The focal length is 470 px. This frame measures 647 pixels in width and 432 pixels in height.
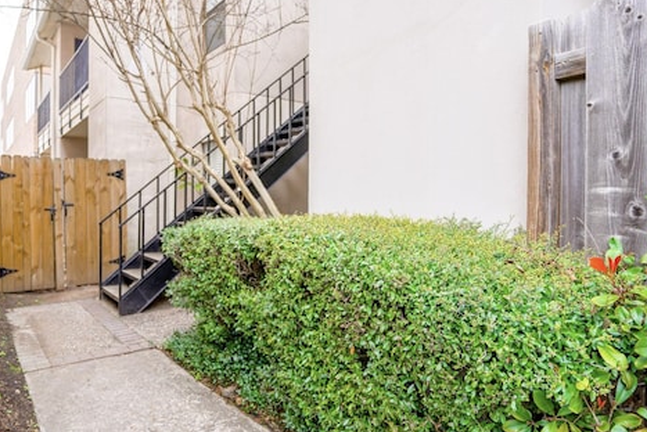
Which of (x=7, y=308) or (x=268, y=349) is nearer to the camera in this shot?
(x=268, y=349)

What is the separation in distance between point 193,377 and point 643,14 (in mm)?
3620

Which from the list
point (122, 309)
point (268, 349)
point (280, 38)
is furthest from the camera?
point (280, 38)

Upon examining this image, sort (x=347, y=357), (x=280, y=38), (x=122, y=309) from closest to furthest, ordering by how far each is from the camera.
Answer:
(x=347, y=357), (x=122, y=309), (x=280, y=38)

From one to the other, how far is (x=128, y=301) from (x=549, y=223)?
15.0 ft

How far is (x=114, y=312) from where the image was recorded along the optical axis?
18.3 feet

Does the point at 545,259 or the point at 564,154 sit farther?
the point at 564,154

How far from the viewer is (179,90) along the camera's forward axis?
8087 mm

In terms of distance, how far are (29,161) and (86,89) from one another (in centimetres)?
281

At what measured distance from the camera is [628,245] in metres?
2.48

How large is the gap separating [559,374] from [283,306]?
1.45m

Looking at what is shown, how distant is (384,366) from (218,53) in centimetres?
617

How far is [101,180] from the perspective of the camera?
7.21m

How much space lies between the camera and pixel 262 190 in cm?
510

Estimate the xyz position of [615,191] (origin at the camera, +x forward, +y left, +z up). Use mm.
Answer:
(2524, -1469, 125)

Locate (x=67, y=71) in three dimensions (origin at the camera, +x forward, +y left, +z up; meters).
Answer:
(10.36, 5.93, 3.35)

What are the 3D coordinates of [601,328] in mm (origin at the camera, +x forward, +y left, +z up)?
(1803, -997, -407)

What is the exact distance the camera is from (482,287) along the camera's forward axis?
1955mm

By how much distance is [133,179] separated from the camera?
7.63 meters

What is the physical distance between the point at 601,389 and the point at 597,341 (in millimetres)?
162

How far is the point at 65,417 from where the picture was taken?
290cm

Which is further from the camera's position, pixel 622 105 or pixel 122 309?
pixel 122 309

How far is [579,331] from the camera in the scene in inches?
71.3
